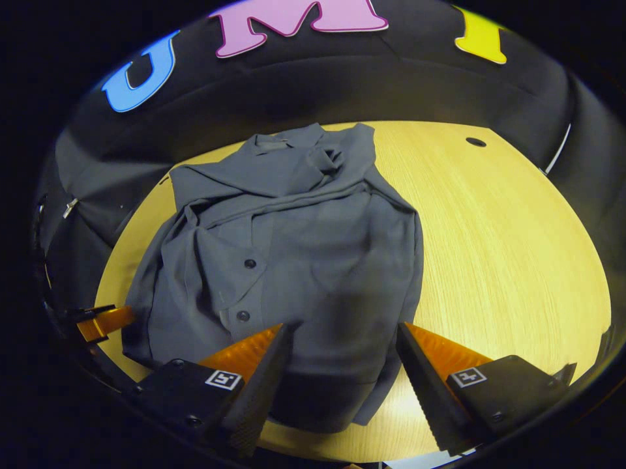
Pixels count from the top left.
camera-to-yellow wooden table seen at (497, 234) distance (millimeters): 197
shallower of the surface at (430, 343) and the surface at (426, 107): surface at (430, 343)
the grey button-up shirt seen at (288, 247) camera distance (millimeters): 253
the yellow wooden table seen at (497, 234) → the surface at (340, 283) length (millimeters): 223
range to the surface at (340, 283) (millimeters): 203
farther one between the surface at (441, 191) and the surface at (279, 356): surface at (441, 191)
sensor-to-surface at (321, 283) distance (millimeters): 209
